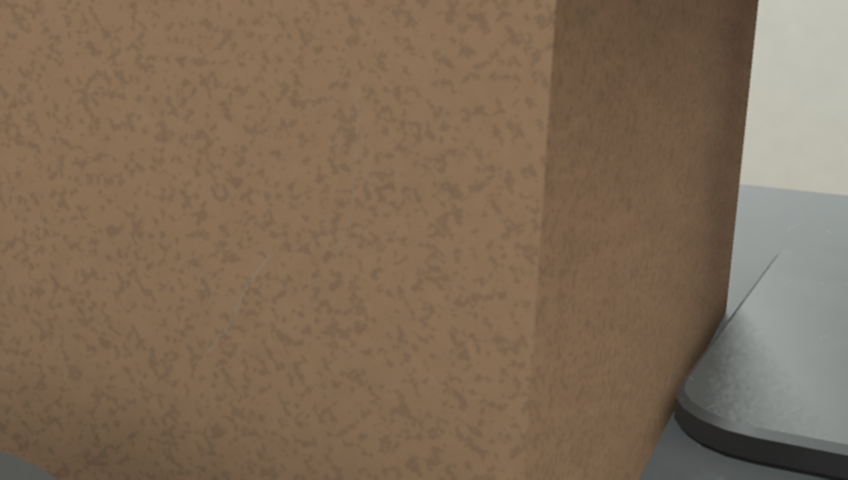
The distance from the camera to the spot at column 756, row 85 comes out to 3.514 m.
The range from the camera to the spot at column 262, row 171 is 0.199 m.
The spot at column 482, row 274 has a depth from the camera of 0.189 m.
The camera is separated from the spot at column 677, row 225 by 0.308 m.
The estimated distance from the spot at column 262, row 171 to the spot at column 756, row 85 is 3.481 m.
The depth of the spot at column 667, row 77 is 0.269 m.
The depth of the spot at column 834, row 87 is 3.465 m.
